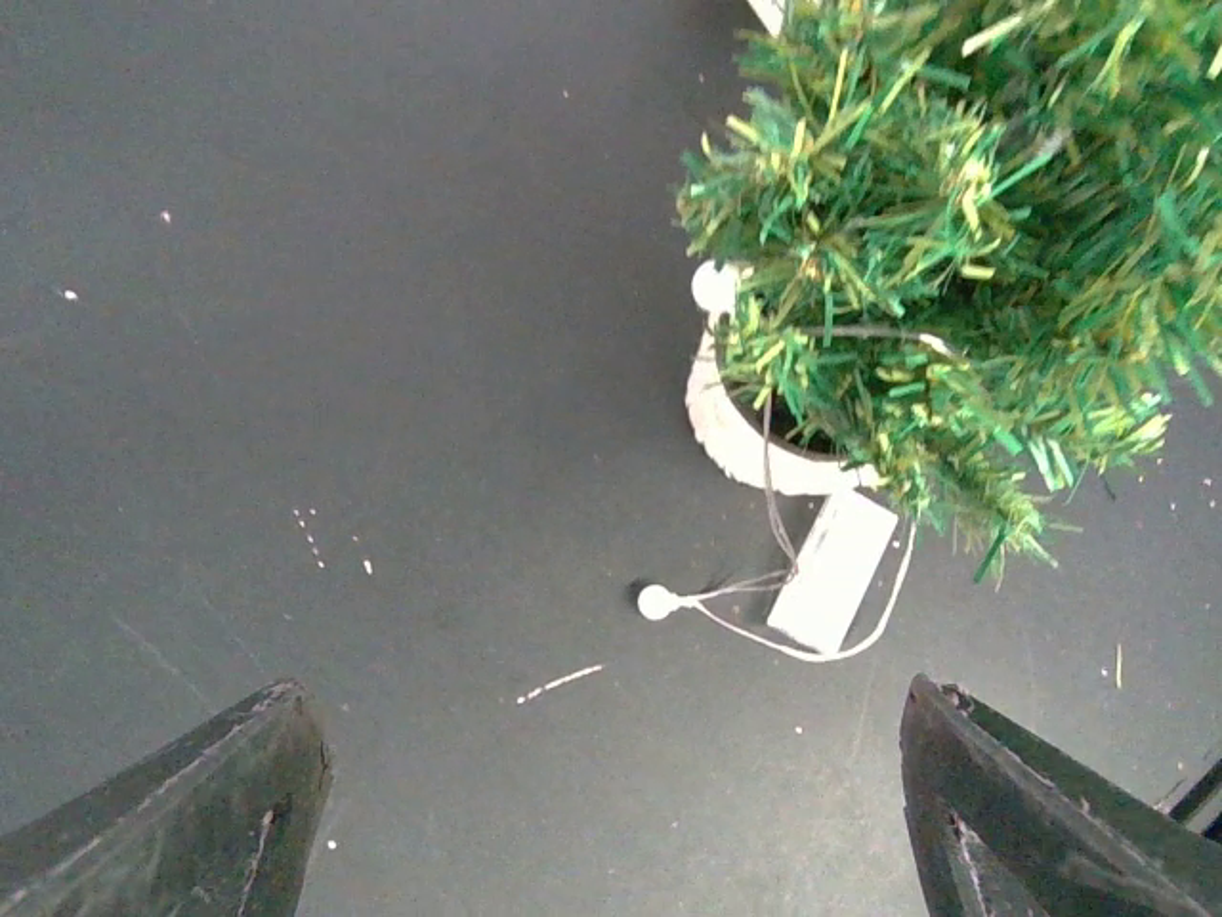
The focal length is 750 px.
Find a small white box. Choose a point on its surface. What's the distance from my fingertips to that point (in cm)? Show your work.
Where the fingertips would meet: at (617, 723), depth ≈ 9.6 cm
Small white box: at (816, 606), depth ≈ 36.2 cm
Ahead = object depth − fingertip depth = 36.2 − 9.6 = 26.6 cm
Right of the fingertips ≈ 9.7 cm
Down from the fingertips ≈ 3.6 cm
Distance = √(ahead² + right² + down²) = √(26.6² + 9.7² + 3.6²) = 28.5 cm
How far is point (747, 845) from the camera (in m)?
0.335
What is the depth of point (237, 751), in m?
0.074
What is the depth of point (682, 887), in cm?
32.6
